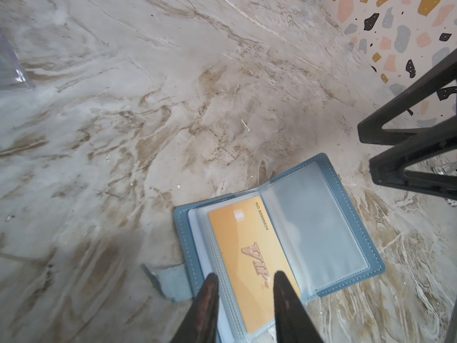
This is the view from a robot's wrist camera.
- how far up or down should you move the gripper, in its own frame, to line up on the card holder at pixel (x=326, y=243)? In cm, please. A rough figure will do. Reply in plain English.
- You'd move 5 cm down.
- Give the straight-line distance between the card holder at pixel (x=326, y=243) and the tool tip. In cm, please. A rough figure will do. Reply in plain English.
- 11 cm.
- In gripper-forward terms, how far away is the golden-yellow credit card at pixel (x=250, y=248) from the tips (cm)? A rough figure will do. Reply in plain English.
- It's 6 cm.
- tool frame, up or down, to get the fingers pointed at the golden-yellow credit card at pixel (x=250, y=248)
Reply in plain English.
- Move down.
